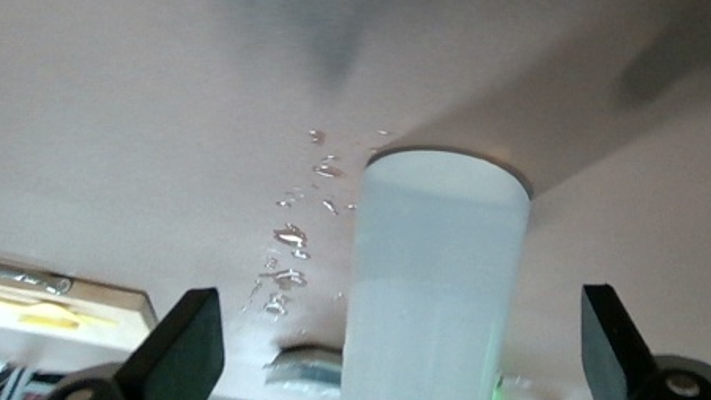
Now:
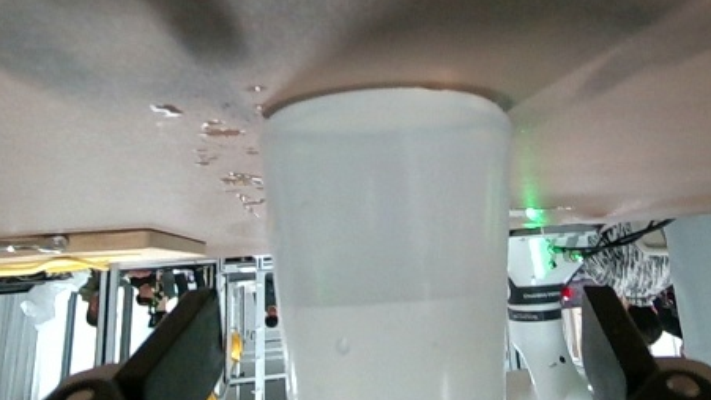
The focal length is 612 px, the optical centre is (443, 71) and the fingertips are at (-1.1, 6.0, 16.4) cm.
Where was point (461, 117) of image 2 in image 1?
[502, 197]
